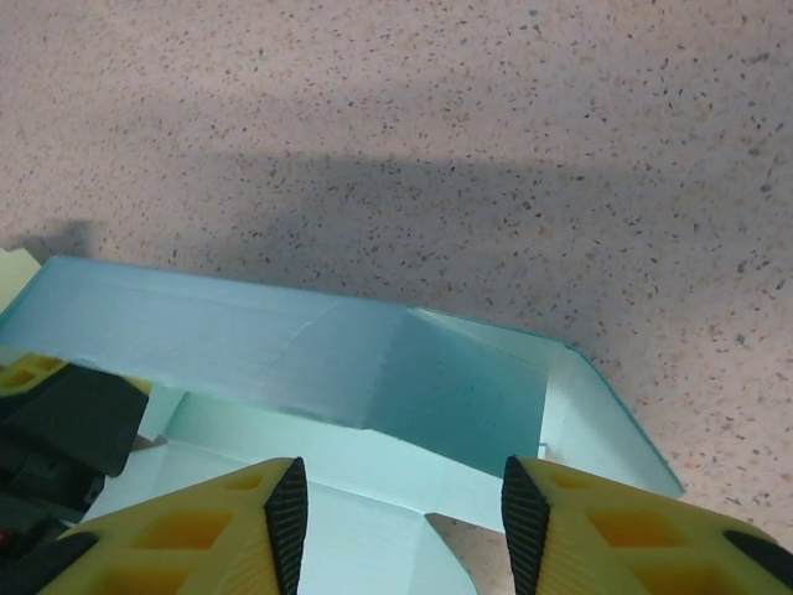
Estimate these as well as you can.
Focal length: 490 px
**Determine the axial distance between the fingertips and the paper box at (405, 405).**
3.2 centimeters.

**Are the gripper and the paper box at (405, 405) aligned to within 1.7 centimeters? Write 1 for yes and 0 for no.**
1

